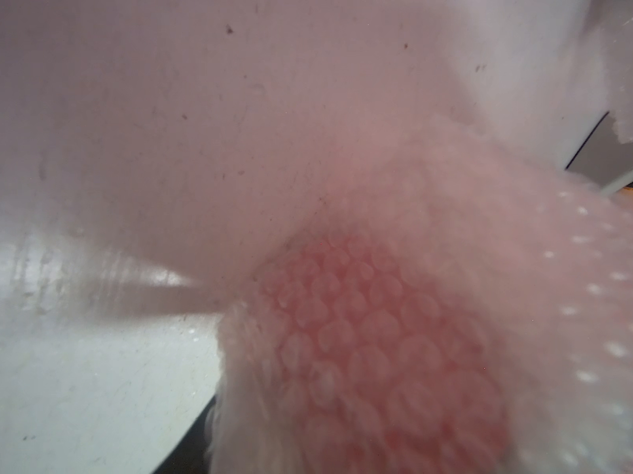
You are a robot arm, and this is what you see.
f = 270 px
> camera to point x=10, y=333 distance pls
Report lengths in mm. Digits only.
71
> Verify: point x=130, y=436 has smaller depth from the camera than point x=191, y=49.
No.
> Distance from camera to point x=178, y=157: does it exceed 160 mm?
No.
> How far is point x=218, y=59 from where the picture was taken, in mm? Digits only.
70
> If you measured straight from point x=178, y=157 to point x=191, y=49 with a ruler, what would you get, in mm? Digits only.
26
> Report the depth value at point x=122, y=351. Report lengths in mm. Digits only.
91
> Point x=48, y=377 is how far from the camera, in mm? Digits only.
82
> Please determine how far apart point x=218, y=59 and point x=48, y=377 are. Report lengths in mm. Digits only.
105
